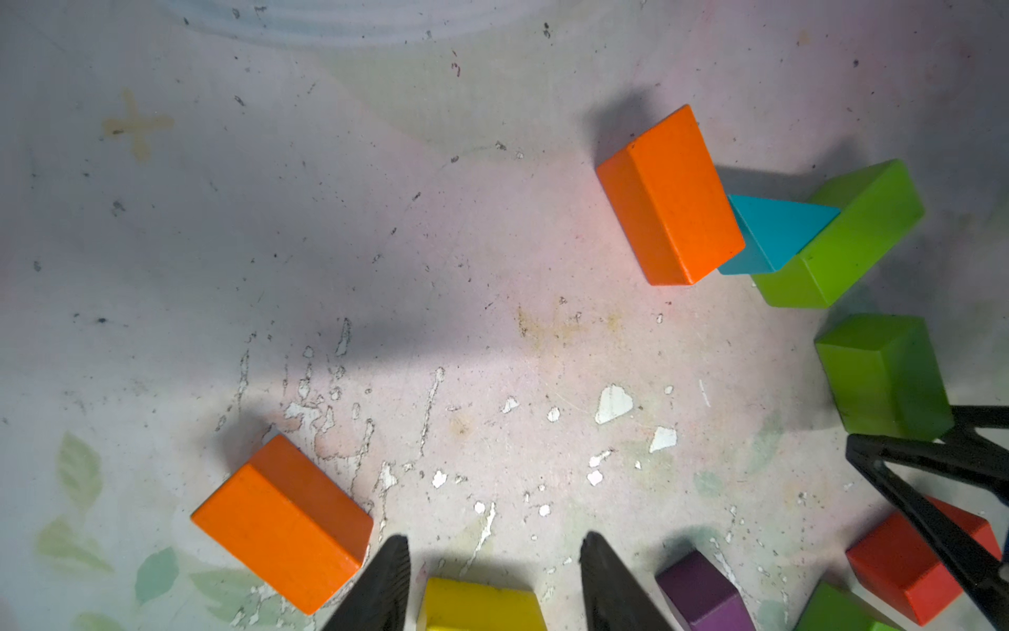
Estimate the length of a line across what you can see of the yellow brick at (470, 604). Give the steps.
True size ≈ 5.9 cm
Opposite edges: (421, 604), (538, 604)
Apparent size = 538 − 421 = 117 px
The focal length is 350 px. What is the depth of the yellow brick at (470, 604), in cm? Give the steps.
Distance = focal length × true size / apparent size = 350 × 5.9 / 117 = 17.6 cm
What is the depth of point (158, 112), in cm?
13.5
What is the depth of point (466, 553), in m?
0.18
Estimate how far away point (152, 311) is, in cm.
14.4
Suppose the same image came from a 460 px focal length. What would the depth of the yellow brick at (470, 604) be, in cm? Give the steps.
Distance = focal length × true size / apparent size = 460 × 5.9 / 117 = 23.2 cm
